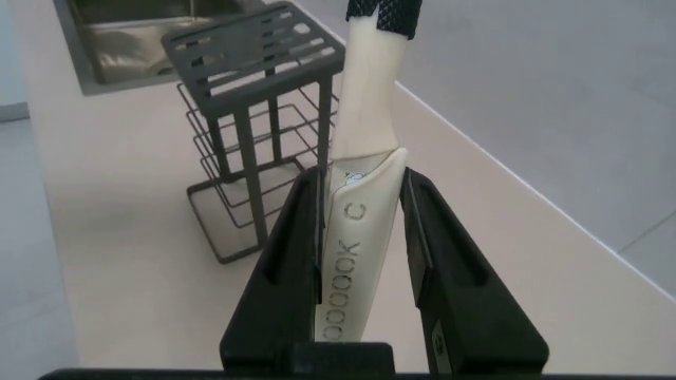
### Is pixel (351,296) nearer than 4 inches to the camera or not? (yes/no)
no

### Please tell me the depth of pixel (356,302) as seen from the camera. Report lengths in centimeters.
Depth: 12.4 centimeters.

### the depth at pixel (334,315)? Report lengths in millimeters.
126 millimeters.

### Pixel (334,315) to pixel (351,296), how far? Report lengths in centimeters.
About 1.1 centimeters apart.

